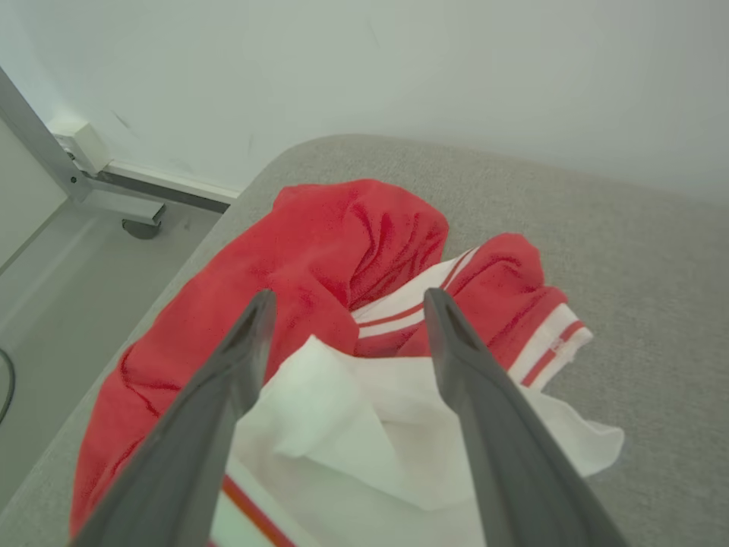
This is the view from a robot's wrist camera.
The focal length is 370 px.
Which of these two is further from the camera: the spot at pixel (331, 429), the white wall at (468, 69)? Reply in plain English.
The white wall at (468, 69) is farther.
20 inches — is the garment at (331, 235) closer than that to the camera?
Yep.
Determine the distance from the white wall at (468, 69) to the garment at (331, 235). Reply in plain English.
That's roughly 10.8 inches.
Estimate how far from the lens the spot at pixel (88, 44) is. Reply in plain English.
About 19.9 inches from the camera.
